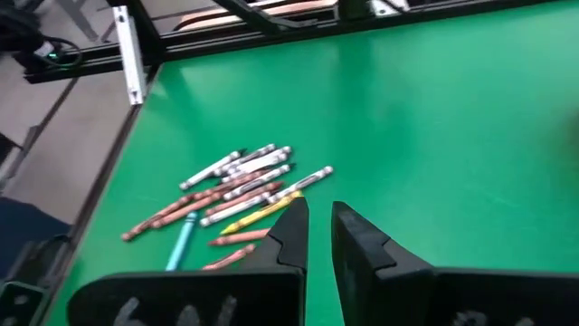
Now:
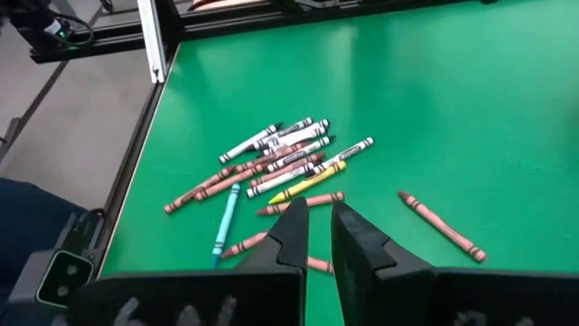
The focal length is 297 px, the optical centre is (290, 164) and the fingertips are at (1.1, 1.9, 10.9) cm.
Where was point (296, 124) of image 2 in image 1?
[258, 150]
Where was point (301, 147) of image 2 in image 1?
[260, 174]
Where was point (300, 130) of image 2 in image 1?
[262, 157]
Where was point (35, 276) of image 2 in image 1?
out of view
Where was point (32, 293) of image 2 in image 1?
out of view
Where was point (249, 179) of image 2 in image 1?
[205, 208]
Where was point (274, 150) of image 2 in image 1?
[233, 178]
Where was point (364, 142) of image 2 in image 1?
[322, 171]
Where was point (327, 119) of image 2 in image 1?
[290, 146]
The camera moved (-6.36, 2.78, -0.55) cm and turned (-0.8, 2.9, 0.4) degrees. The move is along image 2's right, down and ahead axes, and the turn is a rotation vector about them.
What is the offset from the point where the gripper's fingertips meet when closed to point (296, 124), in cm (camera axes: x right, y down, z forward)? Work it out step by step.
In image 1: (258, 150)
Lens distortion: small
Corrected for the turn = (258, 150) rotated by (0.8, -2.9, -0.4) degrees = (243, 146)
Parallax in x = 243 − 296 = -53 px
Pixels from centre = 243 − 290 = -47 px
Depth = (focal length × move right − pixels from centre × move ahead) / parallax = (297 × (-6.36) − (-47) × (-0.55)) / (-53) = (-1888.92 − 25.85) / (-53) = -1914.77 / (-53) = 36.1 cm
Right of the camera = (x − centre x) × depth / focal length = (296 − 290) × 36.1 / 297 = 0.7 cm
Down from the camera = (y − centre y) × depth / focal length = (124 − 164) × 36.1 / 297 = -4.9 cm
From the fingertips = (right, down, depth) − fingertips = (0.7, -4.9, 36.1) − (1.1, 1.9, 10.9) = (-0.4, -6.8, 25.2) cm
Between the fingers? no
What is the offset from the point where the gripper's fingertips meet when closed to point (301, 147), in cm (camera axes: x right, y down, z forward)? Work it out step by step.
In image 1: (260, 174)
Lens distortion: small
Corrected for the turn = (260, 174) rotated by (0.8, -2.9, -0.4) degrees = (245, 170)
Parallax in x = 245 − 301 = -56 px
Pixels from centre = 245 − 290 = -45 px
Depth = (focal length × move right − pixels from centre × move ahead) / parallax = (297 × (-6.36) − (-45) × (-0.55)) / (-56) = (-1888.92 − 24.75) / (-56) = -1913.67 / (-56) = 34.2 cm
Right of the camera = (x − centre x) × depth / focal length = (301 − 290) × 34.2 / 297 = 1.3 cm
Down from the camera = (y − centre y) × depth / focal length = (147 − 164) × 34.2 / 297 = -2.0 cm
From the fingertips = (right, down, depth) − fingertips = (1.3, -2.0, 34.2) − (1.1, 1.9, 10.9) = (0.2, -3.9, 23.3) cm
Between the fingers? no
